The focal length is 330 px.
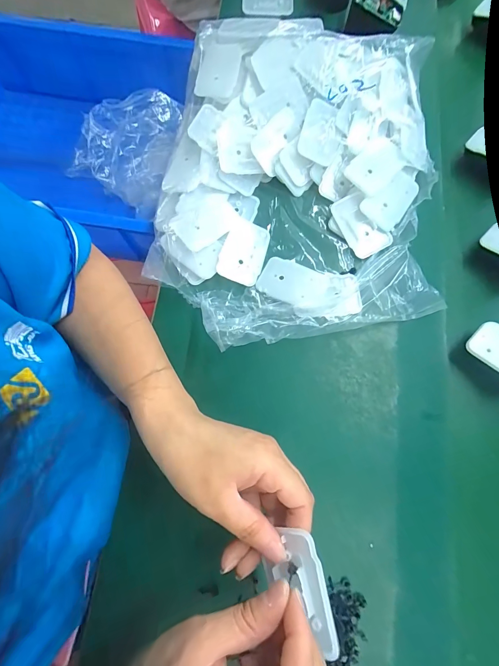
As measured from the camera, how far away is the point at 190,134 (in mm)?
350

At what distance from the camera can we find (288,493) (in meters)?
0.203

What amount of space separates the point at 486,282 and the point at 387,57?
0.268 metres

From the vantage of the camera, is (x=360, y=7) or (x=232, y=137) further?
(x=360, y=7)

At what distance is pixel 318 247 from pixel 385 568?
30.5 cm

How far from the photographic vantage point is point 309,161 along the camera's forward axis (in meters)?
0.357

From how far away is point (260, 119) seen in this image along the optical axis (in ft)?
1.151

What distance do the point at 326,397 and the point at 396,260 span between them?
0.486ft

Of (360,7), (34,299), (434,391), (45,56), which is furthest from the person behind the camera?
(45,56)

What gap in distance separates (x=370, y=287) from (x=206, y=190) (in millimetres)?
200

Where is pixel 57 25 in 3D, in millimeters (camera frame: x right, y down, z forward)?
(-335, -537, 568)

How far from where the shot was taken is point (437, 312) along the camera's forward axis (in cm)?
31.2

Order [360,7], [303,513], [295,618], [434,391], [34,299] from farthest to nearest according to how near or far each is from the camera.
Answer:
[360,7]
[434,391]
[34,299]
[303,513]
[295,618]

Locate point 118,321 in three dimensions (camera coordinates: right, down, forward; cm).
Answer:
(-10.9, -1.0, 27.0)

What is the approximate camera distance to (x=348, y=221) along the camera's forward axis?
350 mm

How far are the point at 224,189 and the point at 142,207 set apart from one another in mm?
304

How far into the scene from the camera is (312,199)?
36.9 cm

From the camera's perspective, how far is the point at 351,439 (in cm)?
30.8

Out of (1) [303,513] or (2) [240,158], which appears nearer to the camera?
(1) [303,513]

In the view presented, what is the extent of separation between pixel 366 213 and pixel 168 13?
2.594ft

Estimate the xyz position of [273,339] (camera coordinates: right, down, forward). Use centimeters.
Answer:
(2.3, 0.7, 30.5)

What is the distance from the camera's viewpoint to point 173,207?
1.134 ft

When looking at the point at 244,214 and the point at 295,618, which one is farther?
the point at 244,214
